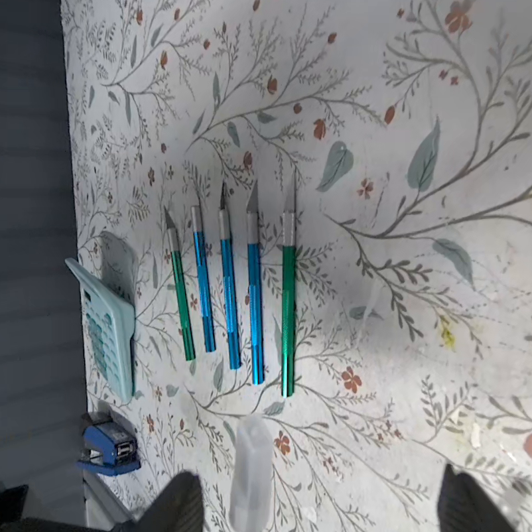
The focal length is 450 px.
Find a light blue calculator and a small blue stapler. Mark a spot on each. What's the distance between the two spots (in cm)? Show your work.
Light blue calculator: at (111, 322), depth: about 48.3 cm
Small blue stapler: at (111, 452), depth: about 51.3 cm
Difference across the image: about 14.5 cm
Depth difference = 51.3 - 48.3 = 3.0 cm
Straight-line distance = sqrt(difference across the image^2 + depth difference^2) = sqrt(14.5^2 + 3.0^2) = 14.8 cm
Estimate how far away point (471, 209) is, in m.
0.195
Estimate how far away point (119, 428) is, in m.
0.549
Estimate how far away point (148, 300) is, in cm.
47.0
